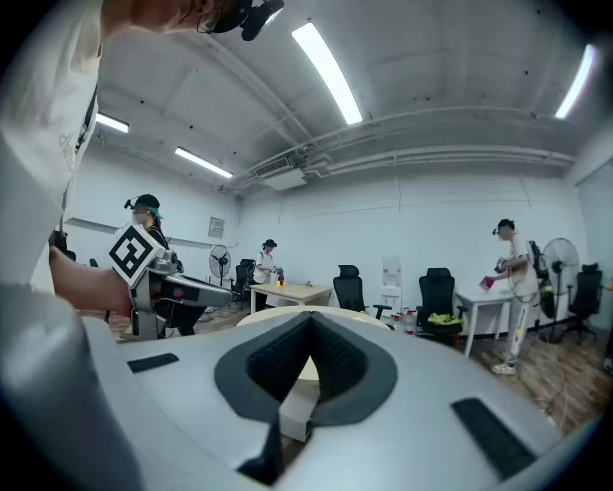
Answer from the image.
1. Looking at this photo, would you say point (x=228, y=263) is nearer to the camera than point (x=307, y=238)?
no
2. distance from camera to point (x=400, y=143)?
2.02 m
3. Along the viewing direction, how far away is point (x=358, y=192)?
2.55 m
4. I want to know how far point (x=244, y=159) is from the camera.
2.99 m
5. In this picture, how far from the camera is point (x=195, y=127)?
1.95 m
